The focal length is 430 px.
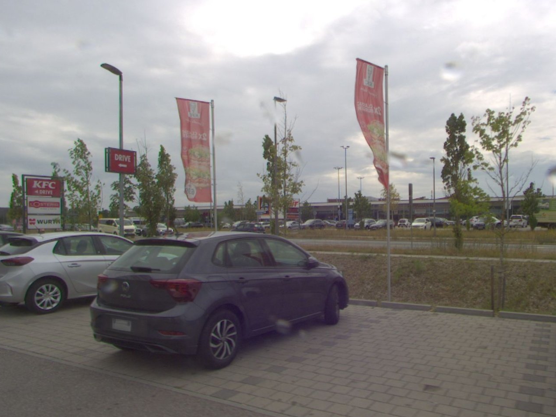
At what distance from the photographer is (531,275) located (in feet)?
42.3

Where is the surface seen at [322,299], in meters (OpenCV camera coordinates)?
(0.66, 1.30, 6.30)

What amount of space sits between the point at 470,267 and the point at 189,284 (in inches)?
491

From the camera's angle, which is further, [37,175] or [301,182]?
[37,175]

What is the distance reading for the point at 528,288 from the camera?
12.4 m

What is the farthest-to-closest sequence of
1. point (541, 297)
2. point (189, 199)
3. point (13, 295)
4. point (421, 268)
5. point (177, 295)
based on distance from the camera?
point (189, 199) > point (421, 268) > point (541, 297) > point (13, 295) > point (177, 295)

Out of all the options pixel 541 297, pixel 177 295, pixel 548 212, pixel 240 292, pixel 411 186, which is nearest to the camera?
pixel 177 295

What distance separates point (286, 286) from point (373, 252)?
15.8 m

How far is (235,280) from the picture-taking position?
4921 millimetres

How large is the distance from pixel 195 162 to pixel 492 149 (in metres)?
11.3

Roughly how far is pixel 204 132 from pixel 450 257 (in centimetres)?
1123

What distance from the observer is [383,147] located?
13406mm

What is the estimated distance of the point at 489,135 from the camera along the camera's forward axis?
1099 centimetres

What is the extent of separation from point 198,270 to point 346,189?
167ft

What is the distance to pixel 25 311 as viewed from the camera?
328 inches

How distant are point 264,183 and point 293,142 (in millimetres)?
1669

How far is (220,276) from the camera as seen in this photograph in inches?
188

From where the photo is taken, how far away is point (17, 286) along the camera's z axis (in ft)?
26.1

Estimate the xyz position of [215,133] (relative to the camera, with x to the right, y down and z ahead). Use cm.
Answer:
(-251, -295, 1817)

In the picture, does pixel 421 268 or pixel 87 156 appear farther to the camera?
pixel 87 156

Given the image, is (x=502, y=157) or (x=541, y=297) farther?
(x=541, y=297)

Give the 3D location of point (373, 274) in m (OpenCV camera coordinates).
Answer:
(3.64, 2.40, 15.93)

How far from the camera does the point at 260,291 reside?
17.1ft
